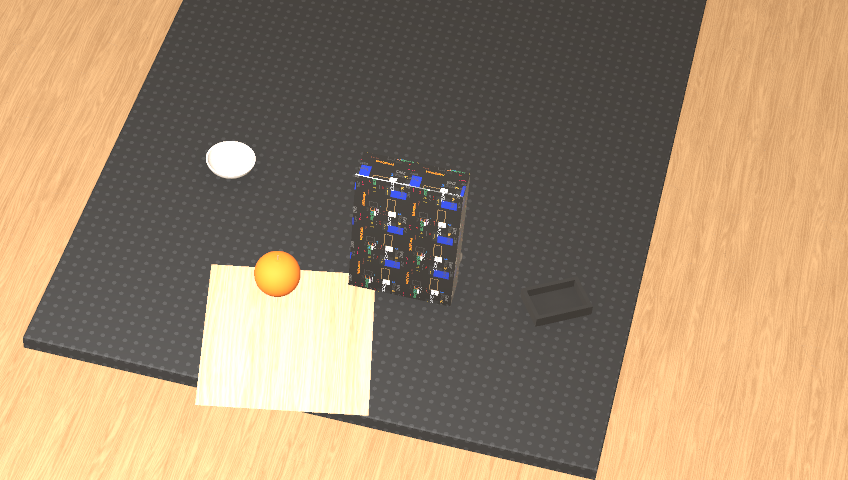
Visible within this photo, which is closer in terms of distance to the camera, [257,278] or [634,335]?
[257,278]

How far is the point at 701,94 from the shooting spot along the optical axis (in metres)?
5.342

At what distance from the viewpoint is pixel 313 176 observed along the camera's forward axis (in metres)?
4.111

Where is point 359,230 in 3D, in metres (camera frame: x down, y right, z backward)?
(-0.016, -0.108, -3.834)

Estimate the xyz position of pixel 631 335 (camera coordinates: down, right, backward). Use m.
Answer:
(0.202, 0.439, -4.826)

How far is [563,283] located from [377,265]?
0.330 meters

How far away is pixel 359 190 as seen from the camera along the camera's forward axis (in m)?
3.764

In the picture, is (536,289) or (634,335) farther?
(634,335)

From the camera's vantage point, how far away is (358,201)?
3783mm

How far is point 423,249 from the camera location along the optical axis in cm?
383.3

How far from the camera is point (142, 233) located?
398.9 centimetres

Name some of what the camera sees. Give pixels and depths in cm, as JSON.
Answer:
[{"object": "bowl", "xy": [230, 159], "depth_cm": 411.9}]

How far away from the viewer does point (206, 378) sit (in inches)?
148.82

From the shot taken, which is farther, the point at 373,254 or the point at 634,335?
the point at 634,335

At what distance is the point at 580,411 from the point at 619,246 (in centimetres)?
38.6

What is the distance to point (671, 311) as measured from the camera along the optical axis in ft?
16.007

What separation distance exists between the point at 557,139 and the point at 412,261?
1.634 feet

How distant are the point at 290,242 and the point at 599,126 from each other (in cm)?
65.1
